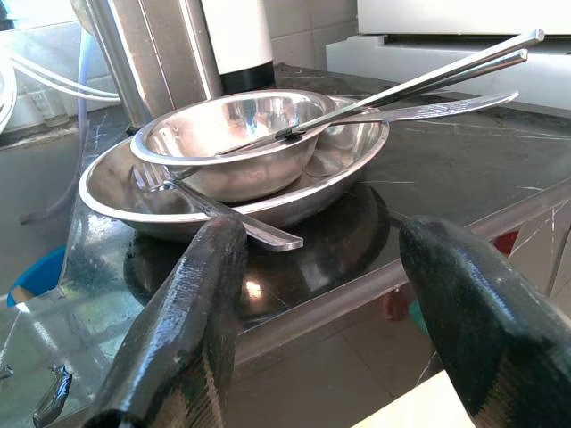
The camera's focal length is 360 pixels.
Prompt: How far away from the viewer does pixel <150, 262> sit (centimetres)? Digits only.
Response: 18.3

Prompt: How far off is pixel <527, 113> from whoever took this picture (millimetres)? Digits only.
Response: 287

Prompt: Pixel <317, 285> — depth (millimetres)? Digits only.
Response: 153

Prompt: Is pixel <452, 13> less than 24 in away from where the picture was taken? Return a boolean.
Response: true

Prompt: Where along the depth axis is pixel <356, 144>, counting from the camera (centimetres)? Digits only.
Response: 22.4

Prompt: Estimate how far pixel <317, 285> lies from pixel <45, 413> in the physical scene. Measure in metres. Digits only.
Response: 0.106

